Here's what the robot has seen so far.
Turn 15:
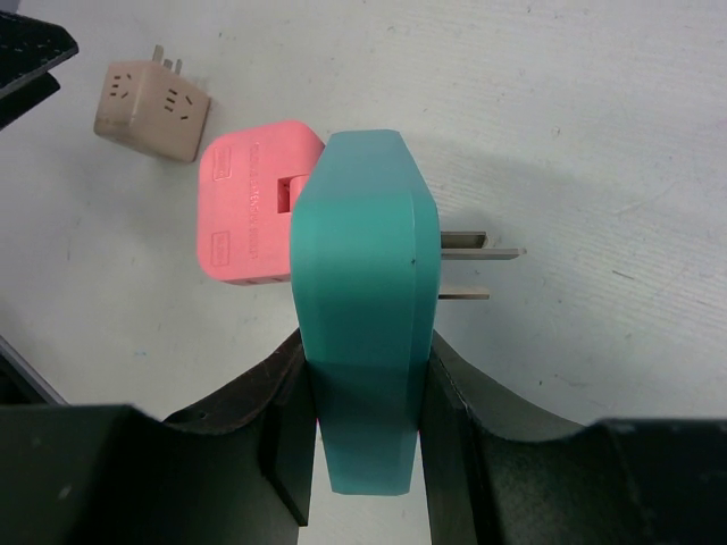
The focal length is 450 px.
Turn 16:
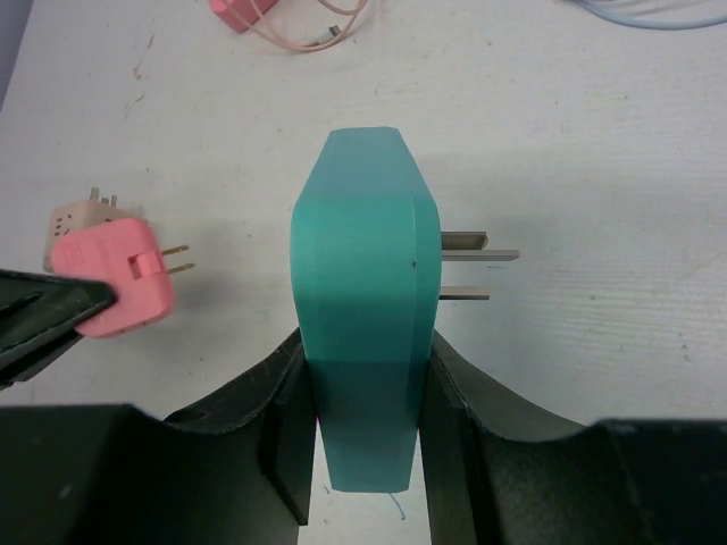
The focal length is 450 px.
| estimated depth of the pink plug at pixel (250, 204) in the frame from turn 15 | 178 mm |
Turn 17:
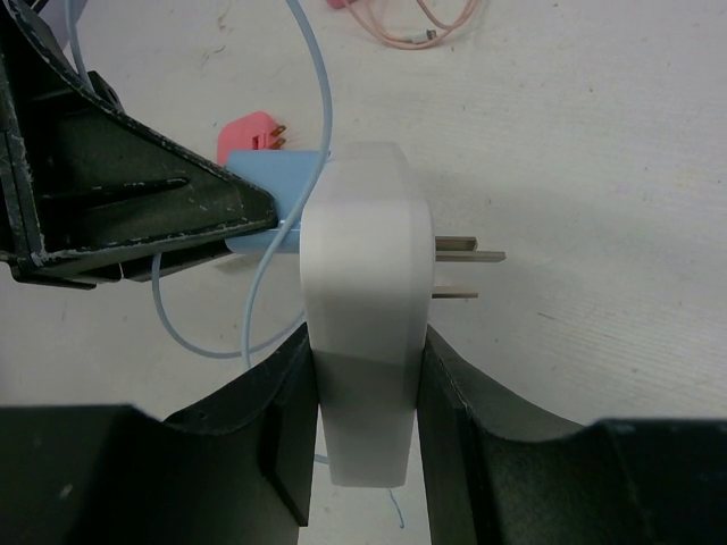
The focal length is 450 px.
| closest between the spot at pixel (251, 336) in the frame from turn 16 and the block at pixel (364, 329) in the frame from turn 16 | the block at pixel (364, 329) in the frame from turn 16 |
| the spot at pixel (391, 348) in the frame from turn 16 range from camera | 101 mm |
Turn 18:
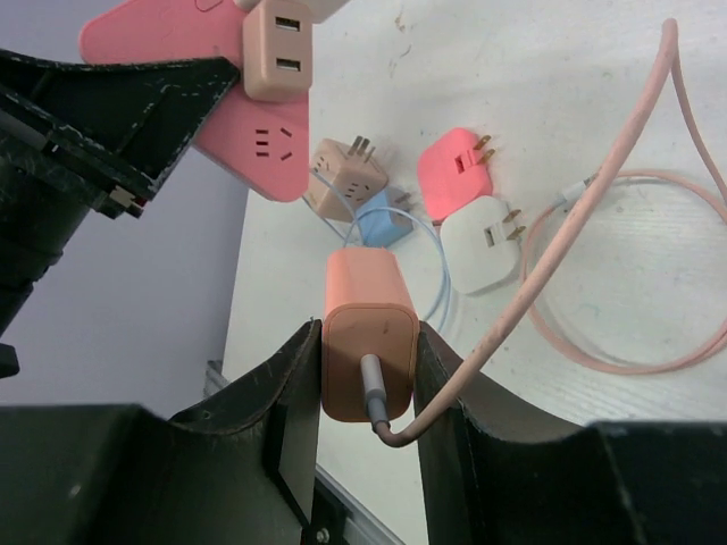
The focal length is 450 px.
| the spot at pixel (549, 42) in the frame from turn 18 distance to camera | 308 mm |
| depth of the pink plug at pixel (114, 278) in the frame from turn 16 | 261 mm |
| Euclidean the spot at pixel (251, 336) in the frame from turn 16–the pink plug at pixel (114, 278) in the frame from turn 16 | 99 mm |
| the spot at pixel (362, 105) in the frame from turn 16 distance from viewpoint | 320 mm |
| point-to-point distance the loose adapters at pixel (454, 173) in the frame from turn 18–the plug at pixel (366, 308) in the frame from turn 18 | 246 mm |
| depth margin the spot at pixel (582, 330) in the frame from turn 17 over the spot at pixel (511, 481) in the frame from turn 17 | 194 mm |
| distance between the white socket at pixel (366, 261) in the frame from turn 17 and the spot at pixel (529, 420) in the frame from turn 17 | 46 mm |
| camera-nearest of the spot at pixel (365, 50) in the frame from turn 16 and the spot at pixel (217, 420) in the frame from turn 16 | the spot at pixel (217, 420) in the frame from turn 16 |
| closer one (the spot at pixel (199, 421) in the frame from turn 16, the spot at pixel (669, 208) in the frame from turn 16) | the spot at pixel (199, 421) in the frame from turn 16 |
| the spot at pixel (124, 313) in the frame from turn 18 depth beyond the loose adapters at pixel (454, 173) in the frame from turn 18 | 287 mm |
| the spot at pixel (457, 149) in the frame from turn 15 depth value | 259 mm |
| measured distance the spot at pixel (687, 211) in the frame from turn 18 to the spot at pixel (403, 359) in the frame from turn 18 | 201 mm |
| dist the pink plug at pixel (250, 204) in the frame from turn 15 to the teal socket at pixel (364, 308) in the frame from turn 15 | 102 mm |
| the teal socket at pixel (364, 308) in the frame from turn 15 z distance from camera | 95 mm |
